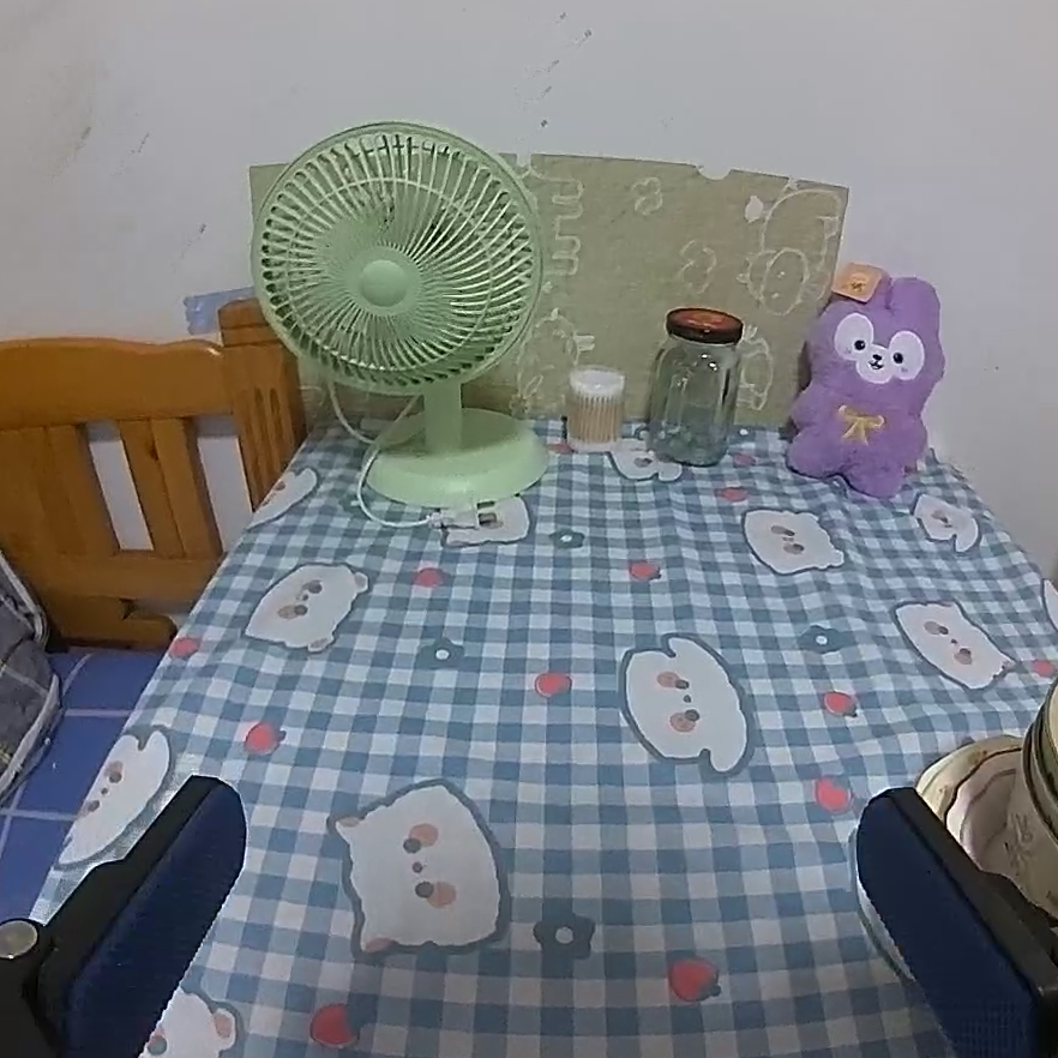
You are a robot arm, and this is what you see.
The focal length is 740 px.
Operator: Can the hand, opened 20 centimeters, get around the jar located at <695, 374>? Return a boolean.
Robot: True
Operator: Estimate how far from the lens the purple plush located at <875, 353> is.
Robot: 0.629 meters.
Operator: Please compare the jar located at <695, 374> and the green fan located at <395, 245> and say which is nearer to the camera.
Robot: The green fan.
